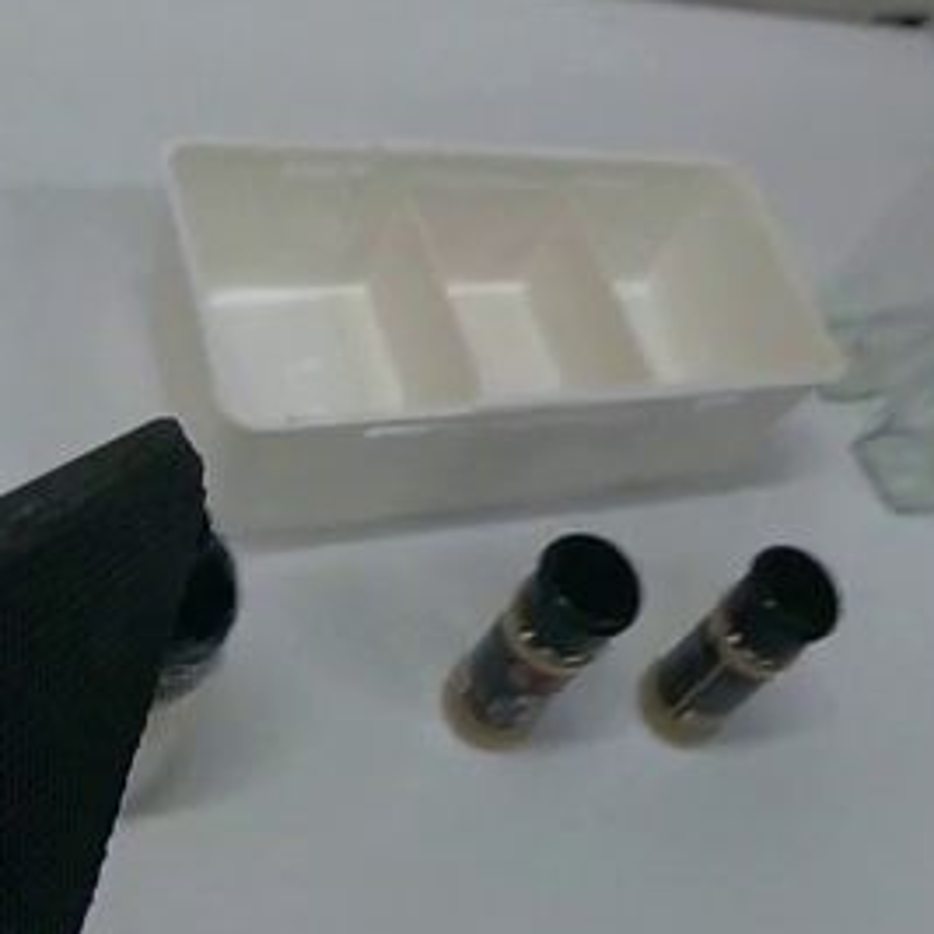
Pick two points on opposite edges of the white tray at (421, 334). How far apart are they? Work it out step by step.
Physical size ≈ 16.1 cm
Opposite edges: (501, 152), (508, 506)
Apparent size = √((508 − 501)² + (506 − 152)²) = 354 px
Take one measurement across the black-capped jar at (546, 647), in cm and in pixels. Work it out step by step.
Physical size ≈ 3.2 cm
Opposite edges: (507, 610), (573, 672)
Apparent size = √((573 − 507)² + (672 − 610)²) = 91 px
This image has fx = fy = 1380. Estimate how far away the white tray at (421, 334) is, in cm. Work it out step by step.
Distance from the camera = focal length × physical size / apparent size = 1380 × 16.1 / 354 = 62.8 cm
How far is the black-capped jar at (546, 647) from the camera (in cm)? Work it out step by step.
Distance from the camera = focal length × physical size / apparent size = 1380 × 3.2 / 91 = 48.5 cm
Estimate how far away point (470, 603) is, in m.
0.579
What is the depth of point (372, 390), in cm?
62.5
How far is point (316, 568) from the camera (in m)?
0.556
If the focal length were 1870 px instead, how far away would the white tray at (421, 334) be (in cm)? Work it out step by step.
Distance from the camera = focal length × physical size / apparent size = 1870 × 16.1 / 354 = 85.0 cm
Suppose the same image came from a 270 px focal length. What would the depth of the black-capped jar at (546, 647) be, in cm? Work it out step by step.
Distance from the camera = focal length × physical size / apparent size = 270 × 3.2 / 91 = 9.5 cm
